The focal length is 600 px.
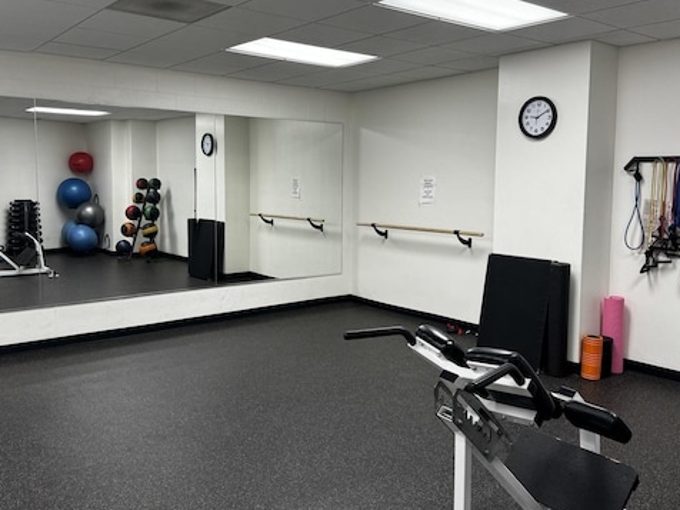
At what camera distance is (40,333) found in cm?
513

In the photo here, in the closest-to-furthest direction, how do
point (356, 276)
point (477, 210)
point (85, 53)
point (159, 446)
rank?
point (159, 446) < point (85, 53) < point (477, 210) < point (356, 276)

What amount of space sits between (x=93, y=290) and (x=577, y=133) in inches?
177

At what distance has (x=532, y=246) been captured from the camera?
4.95m

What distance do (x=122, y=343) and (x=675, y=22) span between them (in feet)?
16.3

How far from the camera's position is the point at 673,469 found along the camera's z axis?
10.4 ft

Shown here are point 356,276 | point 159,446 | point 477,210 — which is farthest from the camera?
point 356,276

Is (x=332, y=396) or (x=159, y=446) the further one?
(x=332, y=396)

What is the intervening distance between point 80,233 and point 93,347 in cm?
126

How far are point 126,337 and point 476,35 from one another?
13.1 ft

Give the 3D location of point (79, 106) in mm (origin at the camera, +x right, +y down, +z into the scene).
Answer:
(-2335, -1331, 5283)

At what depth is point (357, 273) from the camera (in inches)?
287

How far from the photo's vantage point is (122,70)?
5371 mm

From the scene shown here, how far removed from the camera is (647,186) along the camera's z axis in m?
4.59

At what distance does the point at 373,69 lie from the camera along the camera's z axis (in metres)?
5.55

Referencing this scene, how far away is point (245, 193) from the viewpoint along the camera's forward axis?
22.4 feet

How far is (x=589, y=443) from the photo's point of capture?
2.67 meters

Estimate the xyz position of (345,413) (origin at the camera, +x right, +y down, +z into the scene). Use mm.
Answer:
(31, 1000, 3837)

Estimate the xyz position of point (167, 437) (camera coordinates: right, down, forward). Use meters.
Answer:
(-0.98, 1.04, 3.44)

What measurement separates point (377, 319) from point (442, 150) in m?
1.90

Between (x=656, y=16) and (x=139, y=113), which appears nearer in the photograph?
(x=656, y=16)

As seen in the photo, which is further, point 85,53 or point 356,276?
point 356,276

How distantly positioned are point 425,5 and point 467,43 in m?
0.93
